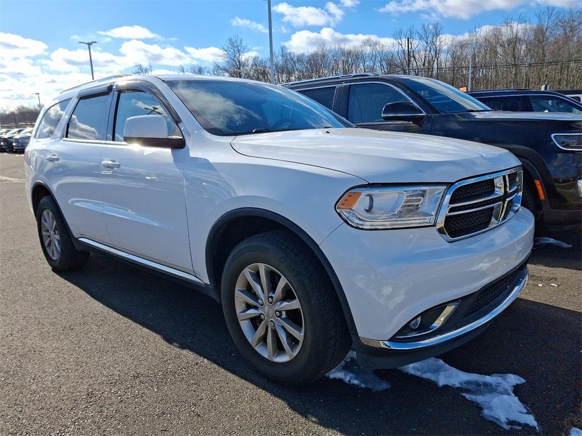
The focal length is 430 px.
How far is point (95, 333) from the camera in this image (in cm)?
311

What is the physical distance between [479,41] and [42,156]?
52.0 meters

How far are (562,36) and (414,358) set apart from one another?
163 feet

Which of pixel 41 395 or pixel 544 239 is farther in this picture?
pixel 544 239

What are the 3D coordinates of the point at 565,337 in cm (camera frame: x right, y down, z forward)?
(181, 79, 281)

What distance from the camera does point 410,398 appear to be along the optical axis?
2.25 meters

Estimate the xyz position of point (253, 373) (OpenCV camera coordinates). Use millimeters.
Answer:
(-225, 926, 2539)

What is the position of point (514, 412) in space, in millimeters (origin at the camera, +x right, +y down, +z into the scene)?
(1096, 957, 2096)

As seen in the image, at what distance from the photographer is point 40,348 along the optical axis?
2932mm

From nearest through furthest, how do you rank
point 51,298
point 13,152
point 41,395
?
point 41,395, point 51,298, point 13,152

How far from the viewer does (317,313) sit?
80.3 inches

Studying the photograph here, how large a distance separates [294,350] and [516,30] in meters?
52.3

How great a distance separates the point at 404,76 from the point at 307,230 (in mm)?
4207

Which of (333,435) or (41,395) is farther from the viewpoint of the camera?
(41,395)

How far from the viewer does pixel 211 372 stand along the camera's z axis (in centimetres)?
256

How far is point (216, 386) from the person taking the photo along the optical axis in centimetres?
242

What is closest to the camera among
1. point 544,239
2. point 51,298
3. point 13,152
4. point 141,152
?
point 141,152

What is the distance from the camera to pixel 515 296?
2.43m

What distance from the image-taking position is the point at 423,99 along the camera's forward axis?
509 cm

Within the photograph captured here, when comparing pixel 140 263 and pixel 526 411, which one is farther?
pixel 140 263

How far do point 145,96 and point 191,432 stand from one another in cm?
236

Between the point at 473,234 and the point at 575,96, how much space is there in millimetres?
14935

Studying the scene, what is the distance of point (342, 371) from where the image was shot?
98.3 inches
